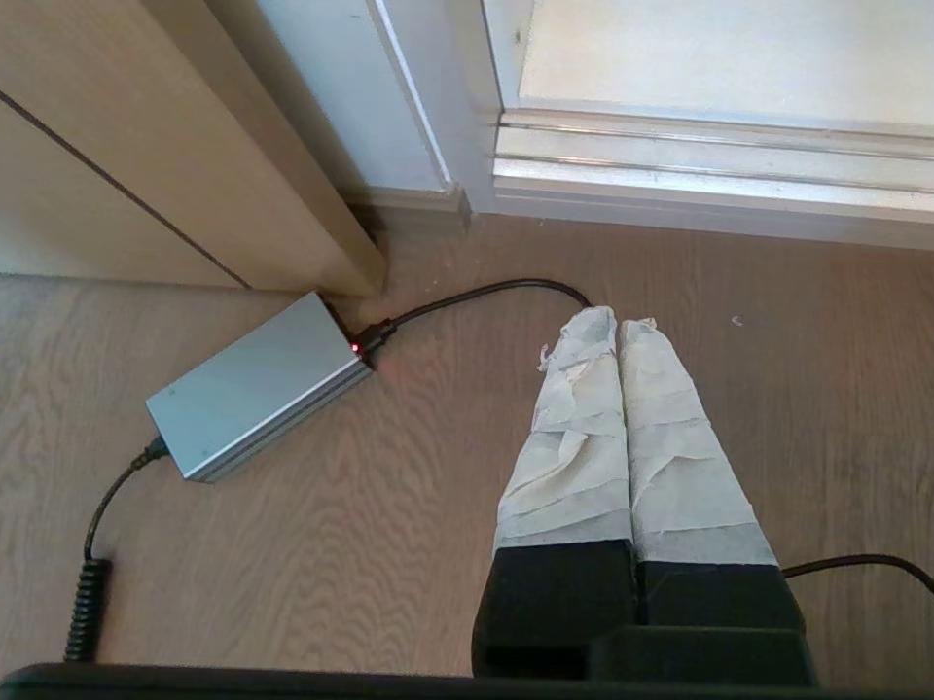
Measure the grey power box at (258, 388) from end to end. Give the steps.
Real size ≈ 21.0 cm
Edges: (168, 448), (342, 333)
Size in pixels = √((342 - 168)² + (448 - 333)²) = 209 px
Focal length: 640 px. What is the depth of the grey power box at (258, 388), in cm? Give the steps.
Depth = focal length × real size / size in pixels = 640 × 21.0 / 209 = 64.3 cm
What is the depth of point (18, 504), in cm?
69.1
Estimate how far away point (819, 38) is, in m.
0.74
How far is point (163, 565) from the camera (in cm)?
66.6
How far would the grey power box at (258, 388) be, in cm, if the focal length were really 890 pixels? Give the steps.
Depth = focal length × real size / size in pixels = 890 × 21.0 / 209 = 89.4 cm
